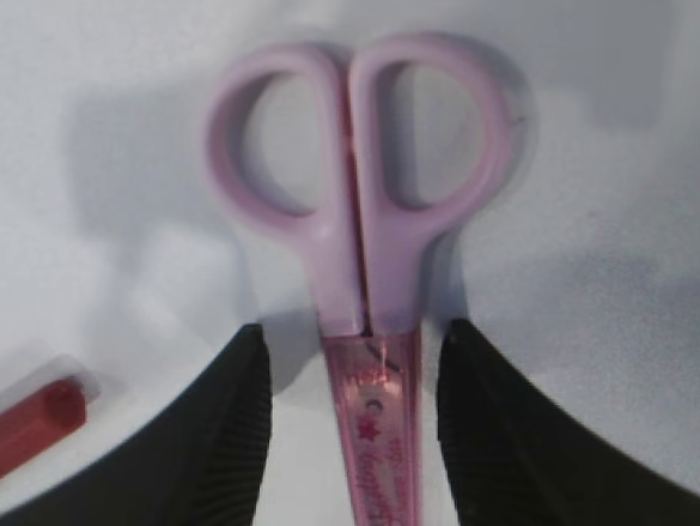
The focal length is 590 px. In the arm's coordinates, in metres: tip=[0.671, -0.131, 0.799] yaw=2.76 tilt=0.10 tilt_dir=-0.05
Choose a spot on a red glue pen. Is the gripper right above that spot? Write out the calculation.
Red glue pen: at (25, 431)
Where the gripper would land: (350, 339)
Offset right in the picture ≈ -0.065 m
Offset up in the picture ≈ -0.018 m
Picture right, in the arm's axes = (cos(yaw), sin(yaw)) = (cos(2.76), sin(2.76)) = (-0.928, 0.372)
Picture up, in the arm's axes = (-sin(yaw), cos(yaw)) = (-0.372, -0.928)
Move = offset right × picture right + offset up × picture up = -0.065 × (-0.928, 0.372) + (-0.018) × (-0.372, -0.928) = (0.067, -0.007) m
Goal = tip + move = (0.671, -0.131) + (0.067, -0.007) = (0.738, -0.138) m
Length of the move = √(0.067² + (-0.007)²) = 0.067 m
Lined up (within 0.02 m)? 0.067 ≥ 0.02, so no
